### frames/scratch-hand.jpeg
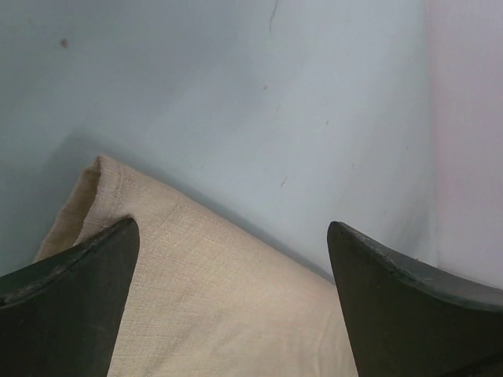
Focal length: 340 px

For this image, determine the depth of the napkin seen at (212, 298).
~20.7 centimetres
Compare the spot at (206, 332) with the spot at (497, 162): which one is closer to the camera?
the spot at (206, 332)
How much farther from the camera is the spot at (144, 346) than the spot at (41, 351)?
~9.6 centimetres
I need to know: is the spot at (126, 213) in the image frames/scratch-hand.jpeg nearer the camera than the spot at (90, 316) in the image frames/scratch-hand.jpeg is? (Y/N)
N
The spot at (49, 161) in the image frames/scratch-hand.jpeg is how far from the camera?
~11.8 centimetres
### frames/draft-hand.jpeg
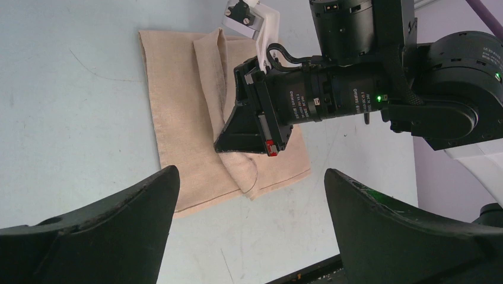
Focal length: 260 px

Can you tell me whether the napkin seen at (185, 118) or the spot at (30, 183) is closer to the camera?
the spot at (30, 183)
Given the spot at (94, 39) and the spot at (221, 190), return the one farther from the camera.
the spot at (221, 190)
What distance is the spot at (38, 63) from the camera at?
~26.2 centimetres
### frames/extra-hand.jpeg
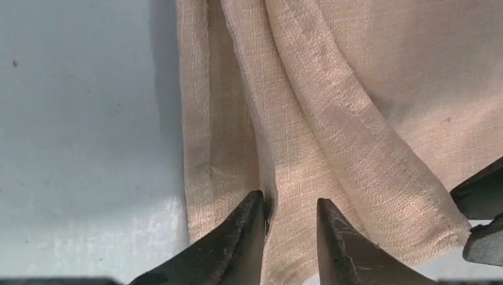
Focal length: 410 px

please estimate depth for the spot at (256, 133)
~15.2 centimetres
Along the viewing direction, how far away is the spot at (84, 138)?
~12.9 centimetres
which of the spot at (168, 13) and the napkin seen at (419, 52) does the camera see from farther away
the napkin seen at (419, 52)
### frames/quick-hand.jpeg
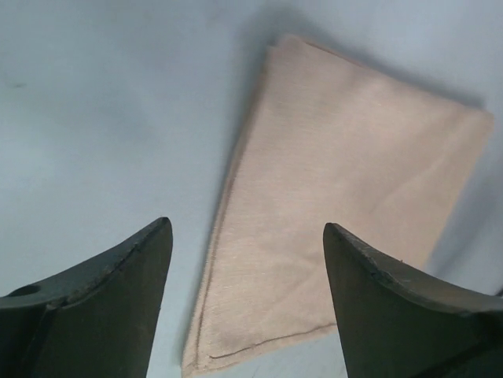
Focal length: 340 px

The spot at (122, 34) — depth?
~15.0 centimetres
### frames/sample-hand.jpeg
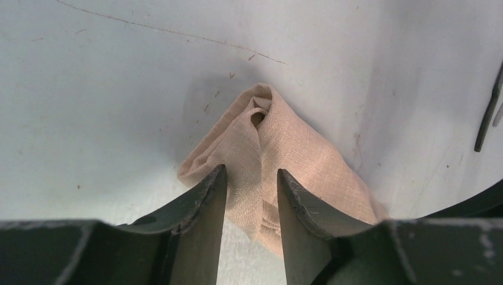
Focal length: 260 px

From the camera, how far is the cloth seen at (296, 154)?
~17.4 centimetres
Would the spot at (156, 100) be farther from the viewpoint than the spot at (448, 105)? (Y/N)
N
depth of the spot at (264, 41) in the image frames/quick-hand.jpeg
~18.4 centimetres
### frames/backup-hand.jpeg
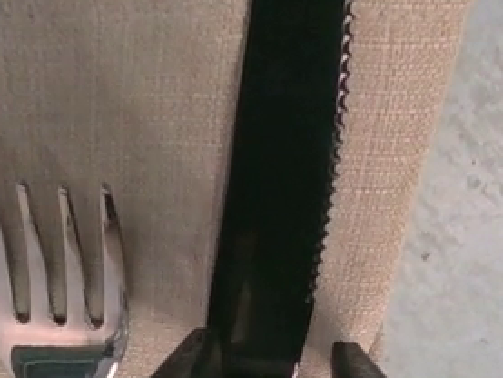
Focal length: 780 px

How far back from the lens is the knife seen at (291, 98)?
~12.3 centimetres
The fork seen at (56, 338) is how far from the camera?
~15.2 centimetres
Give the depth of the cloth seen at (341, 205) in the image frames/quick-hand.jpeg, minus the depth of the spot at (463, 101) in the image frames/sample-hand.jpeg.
-9.3 centimetres
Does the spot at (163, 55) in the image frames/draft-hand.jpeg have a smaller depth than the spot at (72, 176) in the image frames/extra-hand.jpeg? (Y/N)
N
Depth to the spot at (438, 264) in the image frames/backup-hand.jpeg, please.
~16.1 centimetres
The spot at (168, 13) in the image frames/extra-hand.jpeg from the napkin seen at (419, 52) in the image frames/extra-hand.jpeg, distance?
~11.1 centimetres
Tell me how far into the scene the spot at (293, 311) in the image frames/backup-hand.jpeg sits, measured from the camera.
~14.0 centimetres
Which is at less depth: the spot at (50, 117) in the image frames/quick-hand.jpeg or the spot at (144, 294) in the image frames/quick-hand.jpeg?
the spot at (144, 294) in the image frames/quick-hand.jpeg
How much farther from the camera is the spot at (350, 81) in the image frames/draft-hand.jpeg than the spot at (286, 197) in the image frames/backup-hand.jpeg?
9.1 centimetres
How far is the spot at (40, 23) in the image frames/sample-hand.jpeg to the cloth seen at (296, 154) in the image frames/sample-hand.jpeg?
~15.1 centimetres
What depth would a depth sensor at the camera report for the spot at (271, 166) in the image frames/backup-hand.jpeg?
~12.8 centimetres
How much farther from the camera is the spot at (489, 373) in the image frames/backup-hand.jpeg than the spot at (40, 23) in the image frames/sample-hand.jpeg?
6.4 centimetres
